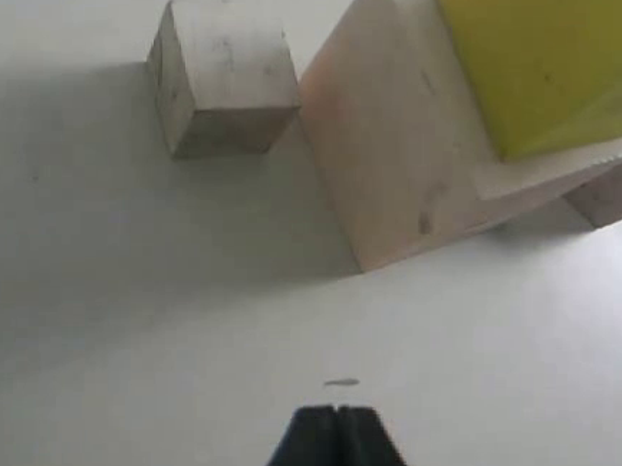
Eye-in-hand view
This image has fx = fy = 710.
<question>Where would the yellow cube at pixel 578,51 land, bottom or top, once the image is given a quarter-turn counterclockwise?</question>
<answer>Top</answer>
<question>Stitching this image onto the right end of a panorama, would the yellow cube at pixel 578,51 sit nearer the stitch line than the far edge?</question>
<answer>No</answer>
